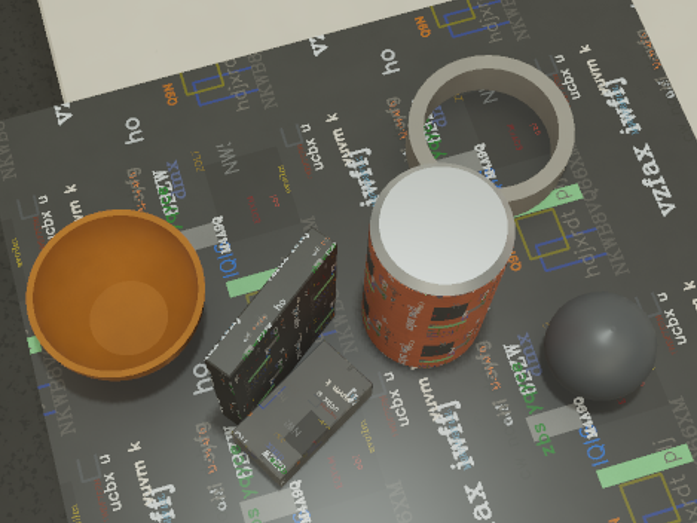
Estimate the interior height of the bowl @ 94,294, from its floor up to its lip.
42 mm
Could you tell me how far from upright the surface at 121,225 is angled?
11 deg
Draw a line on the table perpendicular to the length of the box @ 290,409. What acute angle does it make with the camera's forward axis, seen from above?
47 deg
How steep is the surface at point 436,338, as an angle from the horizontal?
90 deg
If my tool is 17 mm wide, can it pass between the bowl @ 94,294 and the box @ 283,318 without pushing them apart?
Yep
